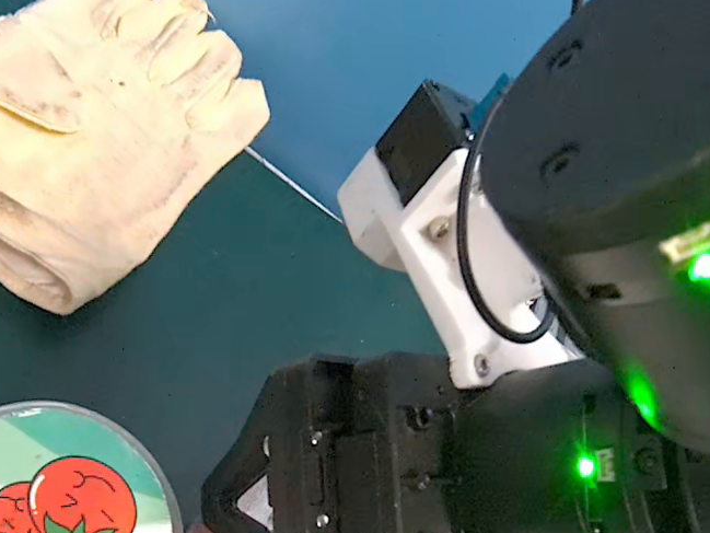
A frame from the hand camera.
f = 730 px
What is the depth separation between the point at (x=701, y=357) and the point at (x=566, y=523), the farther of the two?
59 millimeters
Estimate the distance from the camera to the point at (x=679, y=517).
166 millimeters
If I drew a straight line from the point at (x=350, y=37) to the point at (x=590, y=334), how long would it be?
378 millimeters
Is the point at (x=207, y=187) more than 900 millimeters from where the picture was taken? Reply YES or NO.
NO
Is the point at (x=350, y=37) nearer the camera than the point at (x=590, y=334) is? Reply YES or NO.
NO
